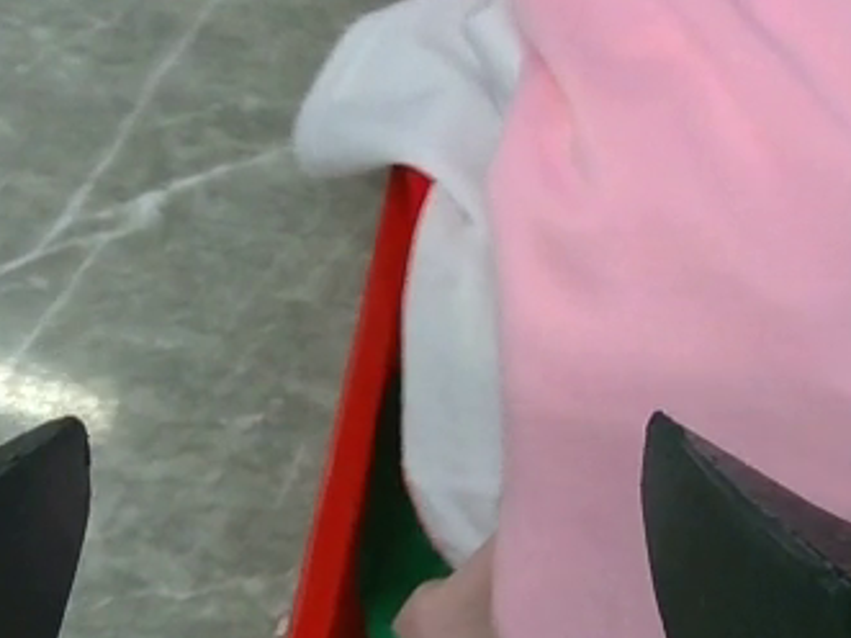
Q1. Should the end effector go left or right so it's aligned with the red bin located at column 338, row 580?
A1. left

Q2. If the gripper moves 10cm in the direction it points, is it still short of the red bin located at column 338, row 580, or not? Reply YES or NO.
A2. NO

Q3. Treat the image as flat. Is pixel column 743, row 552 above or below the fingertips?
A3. below

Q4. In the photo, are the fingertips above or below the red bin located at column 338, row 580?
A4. above

